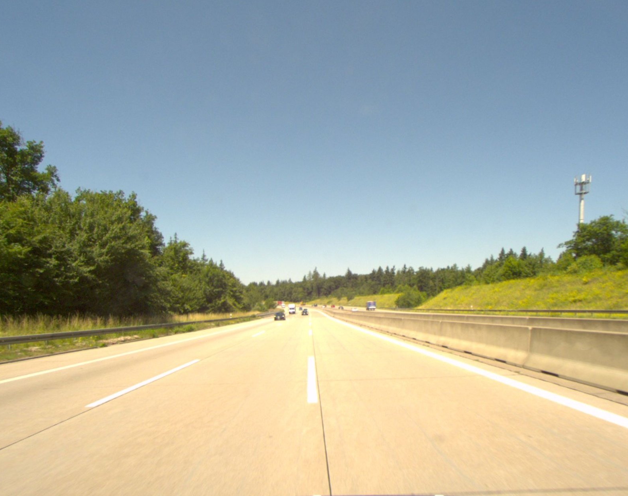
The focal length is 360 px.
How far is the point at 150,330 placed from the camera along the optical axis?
24.5 meters

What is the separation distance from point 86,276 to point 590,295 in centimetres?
4878

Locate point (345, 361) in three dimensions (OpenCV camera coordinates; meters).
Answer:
(1.02, 3.66, 11.16)

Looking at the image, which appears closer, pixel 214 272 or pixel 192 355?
pixel 192 355

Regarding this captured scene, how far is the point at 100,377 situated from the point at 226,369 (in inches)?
131

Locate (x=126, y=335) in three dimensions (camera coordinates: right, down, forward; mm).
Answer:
(-11843, 5602, 22386)

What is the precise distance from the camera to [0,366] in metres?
12.0

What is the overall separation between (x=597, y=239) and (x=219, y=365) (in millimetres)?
87640

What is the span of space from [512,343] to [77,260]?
25212 mm

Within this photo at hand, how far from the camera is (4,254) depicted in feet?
58.2

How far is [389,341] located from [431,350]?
4.33 metres

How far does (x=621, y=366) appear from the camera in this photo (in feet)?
19.2

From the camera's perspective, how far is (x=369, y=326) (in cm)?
3076

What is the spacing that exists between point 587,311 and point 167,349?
3518cm

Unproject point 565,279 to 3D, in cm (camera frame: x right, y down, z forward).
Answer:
(3509, 465, 5020)

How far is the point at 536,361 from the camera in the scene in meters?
8.03

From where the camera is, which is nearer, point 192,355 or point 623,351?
point 623,351

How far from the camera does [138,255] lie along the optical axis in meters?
28.8

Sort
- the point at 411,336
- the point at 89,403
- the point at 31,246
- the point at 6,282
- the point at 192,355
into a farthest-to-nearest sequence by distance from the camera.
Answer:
1. the point at 31,246
2. the point at 6,282
3. the point at 411,336
4. the point at 192,355
5. the point at 89,403

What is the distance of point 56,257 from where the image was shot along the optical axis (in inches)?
839

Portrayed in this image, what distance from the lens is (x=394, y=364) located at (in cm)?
1014

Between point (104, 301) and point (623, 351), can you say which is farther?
point (104, 301)

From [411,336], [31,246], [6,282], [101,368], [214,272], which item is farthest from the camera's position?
[214,272]
